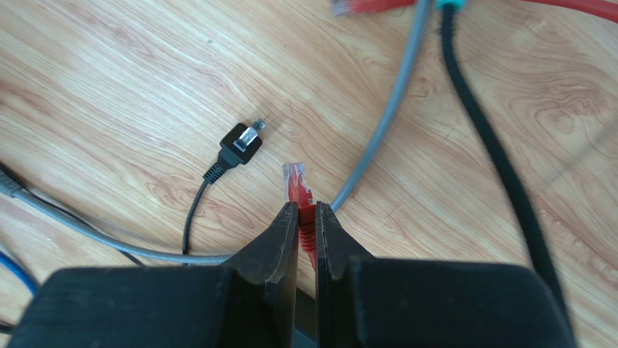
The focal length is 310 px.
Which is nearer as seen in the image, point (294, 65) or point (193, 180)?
point (294, 65)

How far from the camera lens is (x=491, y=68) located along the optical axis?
0.563 feet

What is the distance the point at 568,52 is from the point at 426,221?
0.122 meters

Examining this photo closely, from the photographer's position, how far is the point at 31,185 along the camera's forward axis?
238 mm

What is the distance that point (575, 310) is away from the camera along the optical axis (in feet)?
0.736

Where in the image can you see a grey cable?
[377, 137]

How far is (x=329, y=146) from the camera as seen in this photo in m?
0.199

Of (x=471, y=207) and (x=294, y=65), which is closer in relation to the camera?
(x=294, y=65)

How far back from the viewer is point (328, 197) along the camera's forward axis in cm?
21.3

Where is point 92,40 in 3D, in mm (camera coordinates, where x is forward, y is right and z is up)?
(191, -131, 82)

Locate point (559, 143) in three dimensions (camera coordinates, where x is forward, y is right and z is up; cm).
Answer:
(18.2, 15.1, 1.8)

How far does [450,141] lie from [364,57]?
0.073 m

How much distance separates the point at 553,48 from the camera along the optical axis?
0.164 meters

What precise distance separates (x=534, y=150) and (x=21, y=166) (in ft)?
1.167

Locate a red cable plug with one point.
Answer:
(295,181)

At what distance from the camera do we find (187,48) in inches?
7.32

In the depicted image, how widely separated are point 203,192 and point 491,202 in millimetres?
195

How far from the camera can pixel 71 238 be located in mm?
254

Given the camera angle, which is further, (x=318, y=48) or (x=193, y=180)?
(x=193, y=180)
